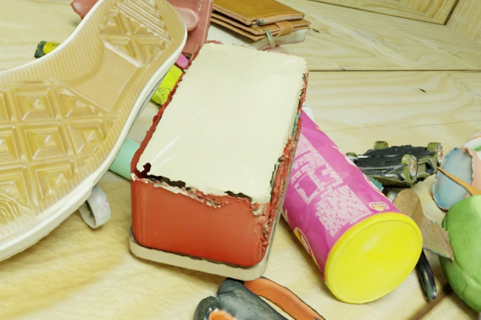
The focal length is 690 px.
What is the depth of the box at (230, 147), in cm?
44.5
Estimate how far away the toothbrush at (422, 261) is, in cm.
58.9
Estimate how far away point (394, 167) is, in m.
0.661
